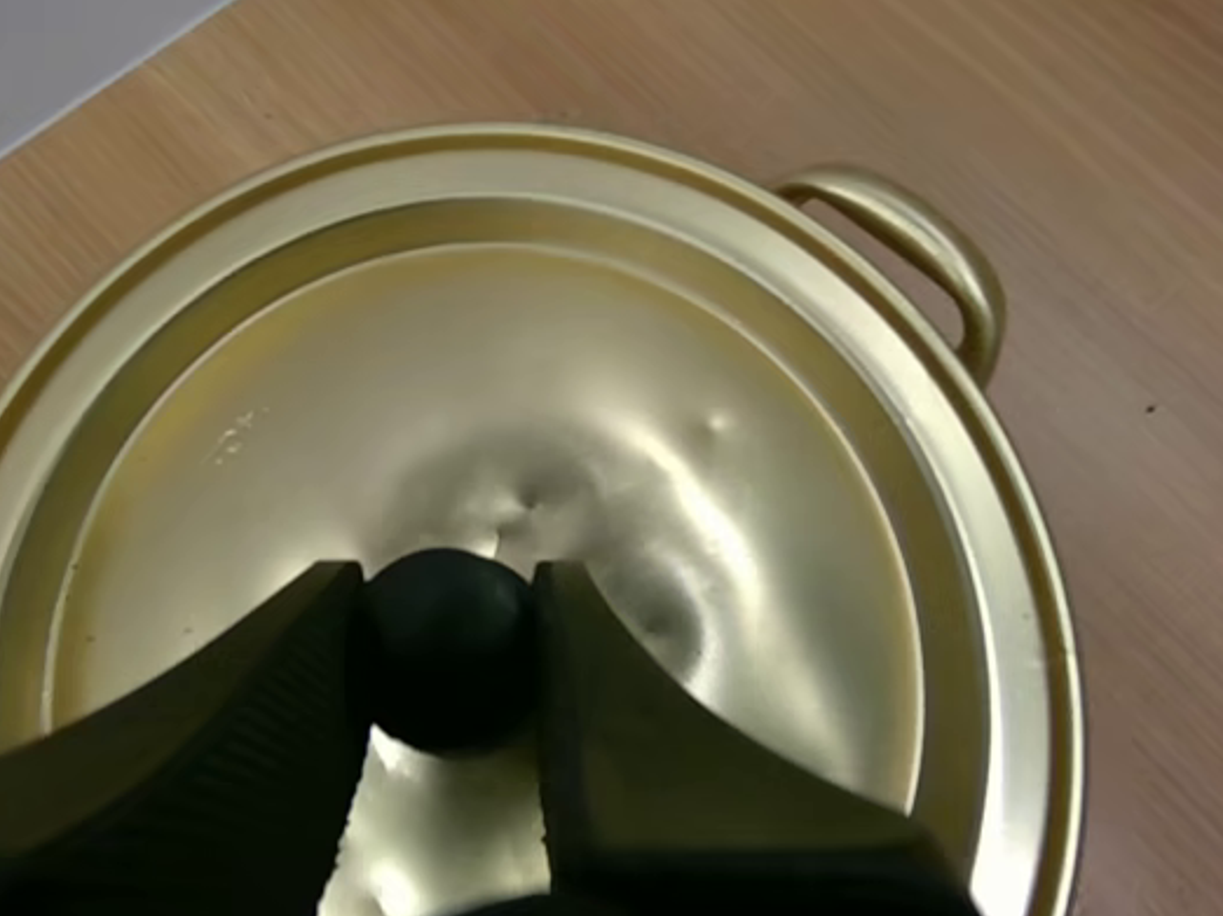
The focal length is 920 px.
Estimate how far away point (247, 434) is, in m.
0.15
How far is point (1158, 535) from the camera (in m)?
0.22
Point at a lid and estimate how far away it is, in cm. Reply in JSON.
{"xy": [556, 359], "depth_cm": 14.7}
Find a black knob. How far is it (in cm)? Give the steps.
Pixel: (451, 647)
Edge pixels: (449, 549), (449, 753)
Size in the image = 753 − 549 = 204 px
Actual size ≈ 2.6 cm
Depth = focal length × actual size / size in the image = 920 × 2.6 / 204 = 11.7 cm
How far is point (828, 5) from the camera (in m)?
0.27
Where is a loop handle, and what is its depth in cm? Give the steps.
Pixel: (931, 256)
Edge pixels: (822, 170), (1002, 337)
Size in the image = √((1002 − 822)² + (337 − 170)²) = 246 px
Actual size ≈ 4.0 cm
Depth = focal length × actual size / size in the image = 920 × 4.0 / 246 = 15.0 cm
